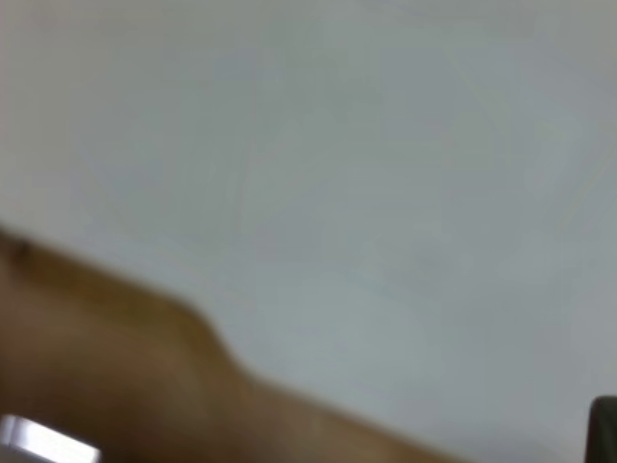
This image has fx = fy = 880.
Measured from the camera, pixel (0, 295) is 0.532 m away.
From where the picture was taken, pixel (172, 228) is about 0.544 m away.
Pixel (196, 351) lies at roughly 0.524 m from the camera.
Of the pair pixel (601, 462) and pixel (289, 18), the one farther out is pixel (289, 18).
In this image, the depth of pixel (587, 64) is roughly 0.550 m.
